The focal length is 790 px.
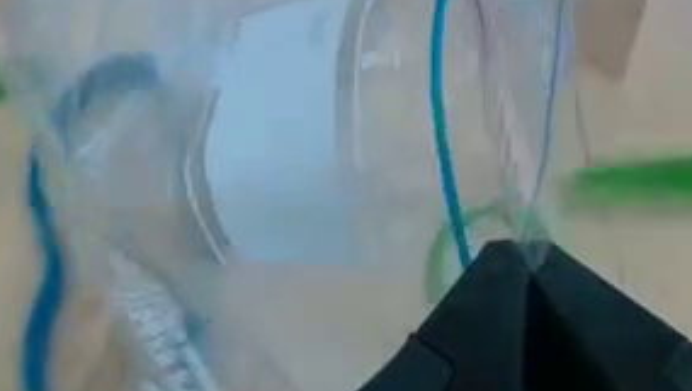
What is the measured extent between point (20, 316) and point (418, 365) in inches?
8.16

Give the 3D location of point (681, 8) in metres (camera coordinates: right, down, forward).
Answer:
(0.133, -0.074, 0.295)

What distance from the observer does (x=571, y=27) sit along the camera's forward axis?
288 millimetres

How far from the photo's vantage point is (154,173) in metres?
0.27

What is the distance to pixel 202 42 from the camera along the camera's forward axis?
0.28 metres

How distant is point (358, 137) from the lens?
255 mm

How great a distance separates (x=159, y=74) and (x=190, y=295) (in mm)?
78

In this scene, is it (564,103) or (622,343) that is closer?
(622,343)

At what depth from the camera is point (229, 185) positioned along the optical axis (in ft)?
0.85

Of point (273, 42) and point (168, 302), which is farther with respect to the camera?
point (273, 42)

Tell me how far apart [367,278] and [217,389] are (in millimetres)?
55

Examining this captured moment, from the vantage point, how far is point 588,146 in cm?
27.3

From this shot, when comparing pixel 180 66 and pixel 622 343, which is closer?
pixel 622 343

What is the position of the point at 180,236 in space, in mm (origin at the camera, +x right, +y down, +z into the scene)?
(-52, 13, 258)

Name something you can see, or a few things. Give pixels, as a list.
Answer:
- clear bag (287, 127)

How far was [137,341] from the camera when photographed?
0.807ft

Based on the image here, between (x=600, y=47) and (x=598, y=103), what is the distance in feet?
0.08

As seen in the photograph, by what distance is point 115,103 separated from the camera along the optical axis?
27.4 centimetres
